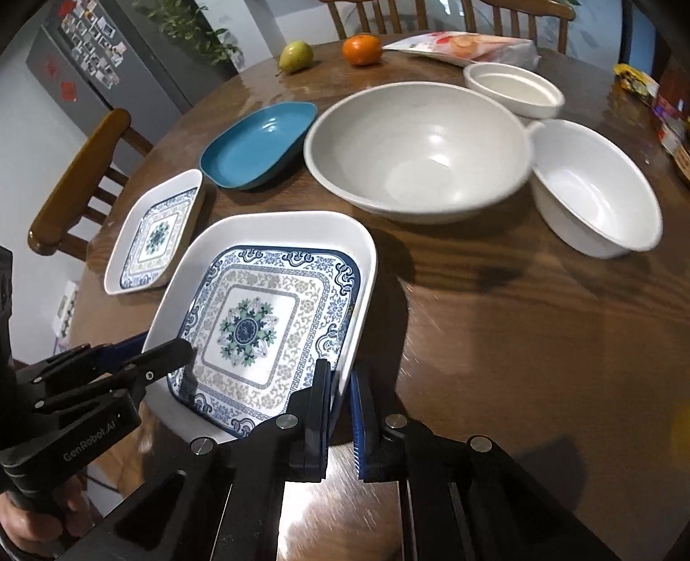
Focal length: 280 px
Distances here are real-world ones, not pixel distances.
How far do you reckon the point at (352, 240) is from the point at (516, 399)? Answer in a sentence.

The straight-line distance between the point at (352, 240) and the point at (516, 399) is 13.0 cm.

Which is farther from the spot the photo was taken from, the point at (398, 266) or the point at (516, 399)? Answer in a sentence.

As for the point at (398, 266) and the point at (516, 399), the farther away is the point at (398, 266).

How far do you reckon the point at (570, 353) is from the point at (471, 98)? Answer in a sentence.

distance from the point at (570, 353) to the point at (471, 98) is roughly 18.8 cm

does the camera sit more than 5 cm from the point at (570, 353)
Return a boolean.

True

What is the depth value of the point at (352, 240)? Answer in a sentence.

The point at (352, 240) appears at a camera distance of 15.4 cm.

